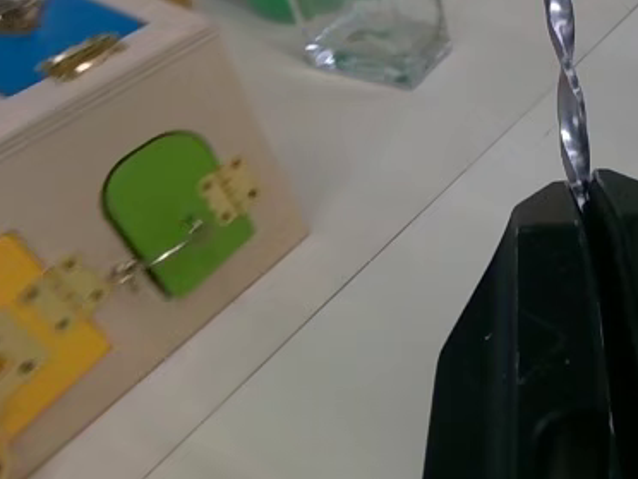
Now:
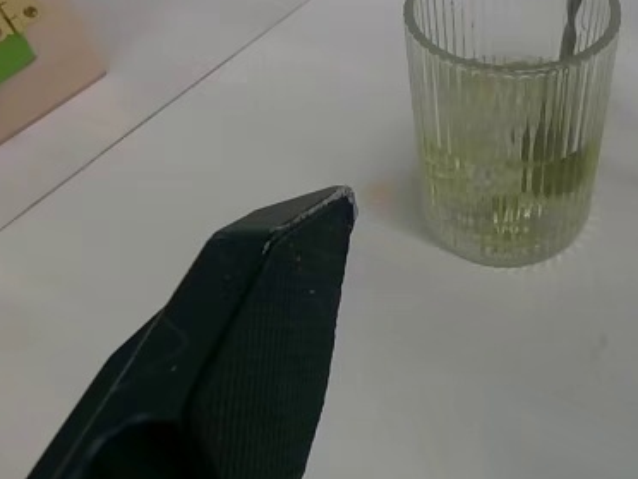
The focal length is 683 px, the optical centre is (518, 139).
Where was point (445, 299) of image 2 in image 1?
out of view
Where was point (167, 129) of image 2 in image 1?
[363, 297]
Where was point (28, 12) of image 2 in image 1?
[251, 195]
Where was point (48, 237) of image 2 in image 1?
[265, 412]
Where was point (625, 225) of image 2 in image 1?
out of view
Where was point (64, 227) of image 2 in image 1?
[278, 401]
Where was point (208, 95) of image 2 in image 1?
[398, 259]
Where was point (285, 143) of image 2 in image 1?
hidden
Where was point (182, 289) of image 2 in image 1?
on the gripper
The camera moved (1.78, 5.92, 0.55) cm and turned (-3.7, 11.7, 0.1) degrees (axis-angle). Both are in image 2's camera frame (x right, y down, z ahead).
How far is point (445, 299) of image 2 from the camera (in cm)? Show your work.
In image 1: out of view, so can't triangulate
Estimated depth ≈ 24.1 cm
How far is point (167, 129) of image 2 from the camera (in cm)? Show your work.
In image 1: (363, 297)
Lens distortion: small
Corrected for the turn = (363, 297) rotated by (3.7, -11.7, -0.1) degrees = (210, 261)
Disparity in y = 261 - 129 = 132 px
Pixels from centre = 261 - 139 = 122 px
Depth = (focal length · move down - pixels from centre · move ahead) / disparity = (683 · 5.92 - 122 · 0.55) / 132 = (4043.36 - 67.1) / 132 = 3976.26 / 132 = 30.1 cm
